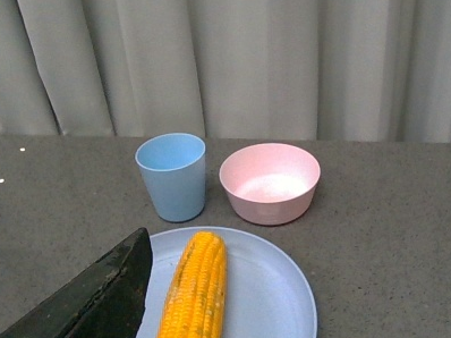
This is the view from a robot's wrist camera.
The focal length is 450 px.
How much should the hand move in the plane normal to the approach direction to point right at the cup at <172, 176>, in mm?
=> Left 136 mm / down 207 mm
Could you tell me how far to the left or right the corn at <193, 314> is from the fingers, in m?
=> Left 0.086 m
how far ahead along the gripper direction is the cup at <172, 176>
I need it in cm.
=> Approximately 32.1 cm
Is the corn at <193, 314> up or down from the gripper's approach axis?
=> Down
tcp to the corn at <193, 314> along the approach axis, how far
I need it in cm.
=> Approximately 16.1 cm
